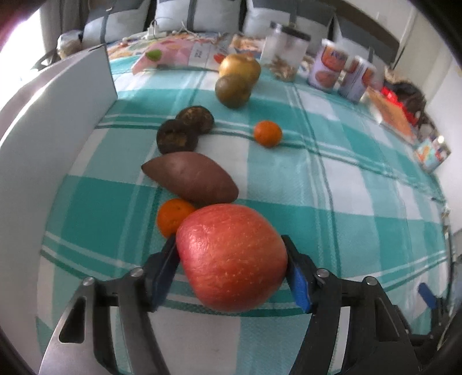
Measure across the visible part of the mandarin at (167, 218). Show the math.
Real span ≈ 3.0 cm
Endpoints: (158, 230), (185, 200)
Span in the image = √((185 - 158)² + (230 - 200)²) = 40 px
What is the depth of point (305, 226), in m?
0.15
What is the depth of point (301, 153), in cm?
19.5
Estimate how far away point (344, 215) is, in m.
0.16
